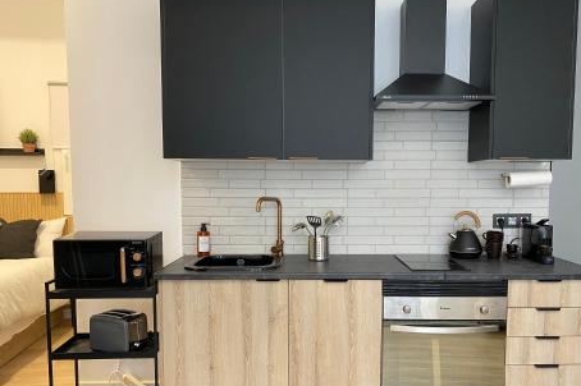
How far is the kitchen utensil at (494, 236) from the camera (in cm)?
285.5
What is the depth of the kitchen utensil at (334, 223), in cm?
292.4
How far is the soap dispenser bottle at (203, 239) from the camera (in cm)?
288.9
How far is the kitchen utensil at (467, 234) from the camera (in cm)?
283.6
